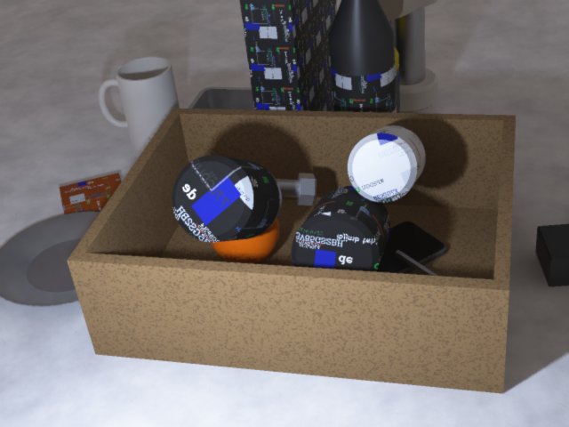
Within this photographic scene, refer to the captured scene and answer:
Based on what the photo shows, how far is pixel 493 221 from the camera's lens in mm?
992

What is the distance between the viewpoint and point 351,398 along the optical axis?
0.80 metres

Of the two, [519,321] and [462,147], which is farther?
[462,147]

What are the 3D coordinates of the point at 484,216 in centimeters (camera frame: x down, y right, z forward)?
(0.4, 23.1, 100.1)

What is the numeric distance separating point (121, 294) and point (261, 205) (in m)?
0.16

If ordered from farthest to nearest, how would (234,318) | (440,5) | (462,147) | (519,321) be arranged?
1. (440,5)
2. (462,147)
3. (519,321)
4. (234,318)

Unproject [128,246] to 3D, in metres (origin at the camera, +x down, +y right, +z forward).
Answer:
(0.035, -0.164, 0.913)

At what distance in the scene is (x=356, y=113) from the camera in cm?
99.1

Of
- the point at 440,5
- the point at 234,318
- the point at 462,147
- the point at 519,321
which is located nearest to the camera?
the point at 234,318

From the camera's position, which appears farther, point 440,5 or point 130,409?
point 440,5

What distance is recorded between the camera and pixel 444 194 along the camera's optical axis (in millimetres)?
1014

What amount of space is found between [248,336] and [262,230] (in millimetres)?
119

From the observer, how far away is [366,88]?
100.9cm

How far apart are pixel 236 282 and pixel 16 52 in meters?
0.96

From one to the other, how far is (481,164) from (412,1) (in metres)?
0.28

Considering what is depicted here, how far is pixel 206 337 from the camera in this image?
2.715ft

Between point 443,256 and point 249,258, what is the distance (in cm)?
21.1

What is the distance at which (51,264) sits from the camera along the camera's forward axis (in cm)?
100.7

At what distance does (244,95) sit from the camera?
1240 millimetres

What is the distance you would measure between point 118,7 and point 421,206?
915 mm

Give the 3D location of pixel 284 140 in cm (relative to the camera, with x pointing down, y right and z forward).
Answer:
(-8.5, 0.1, 102.3)

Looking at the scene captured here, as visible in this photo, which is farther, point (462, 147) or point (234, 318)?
point (462, 147)

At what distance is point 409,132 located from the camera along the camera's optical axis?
92.5 centimetres
